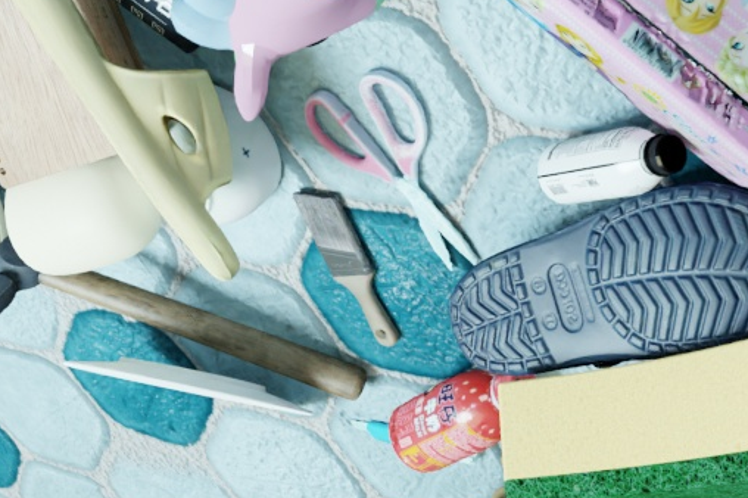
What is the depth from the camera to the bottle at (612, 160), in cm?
81.6
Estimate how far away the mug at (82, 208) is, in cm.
105.8
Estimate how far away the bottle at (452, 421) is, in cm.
103.5
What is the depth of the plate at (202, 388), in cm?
111.8
